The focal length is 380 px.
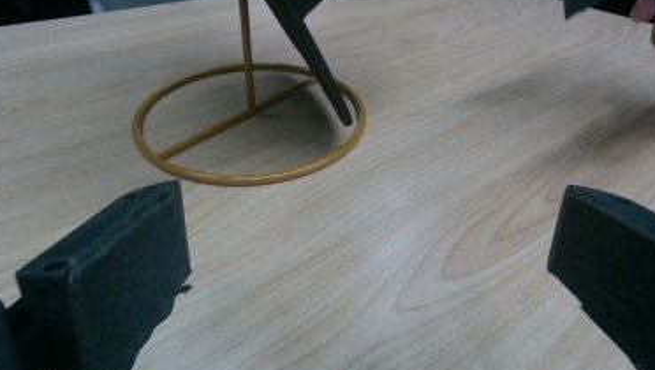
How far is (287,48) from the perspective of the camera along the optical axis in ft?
1.232

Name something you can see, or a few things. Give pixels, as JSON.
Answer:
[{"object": "gold ring stand", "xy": [250, 124]}]

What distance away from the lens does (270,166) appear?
230mm

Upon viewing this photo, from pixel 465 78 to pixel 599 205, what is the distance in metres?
0.293

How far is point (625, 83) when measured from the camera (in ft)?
1.105

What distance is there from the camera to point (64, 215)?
0.642 ft

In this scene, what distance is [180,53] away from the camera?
35.8 centimetres

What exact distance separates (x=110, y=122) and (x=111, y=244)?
23.4 cm

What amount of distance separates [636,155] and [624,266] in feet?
0.805

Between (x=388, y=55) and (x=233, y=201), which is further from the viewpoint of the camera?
(x=388, y=55)

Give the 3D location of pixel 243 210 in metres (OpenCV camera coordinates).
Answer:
(-0.044, 0.013, 0.202)

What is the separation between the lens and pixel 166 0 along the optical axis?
5.179 ft

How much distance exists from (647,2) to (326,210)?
246mm

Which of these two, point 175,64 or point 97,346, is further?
point 175,64

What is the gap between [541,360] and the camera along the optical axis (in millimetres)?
143

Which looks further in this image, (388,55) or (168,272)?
(388,55)

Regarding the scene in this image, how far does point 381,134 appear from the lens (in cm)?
26.0

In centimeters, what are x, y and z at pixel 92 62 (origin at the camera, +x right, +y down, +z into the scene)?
(-20.8, -10.8, 33.8)
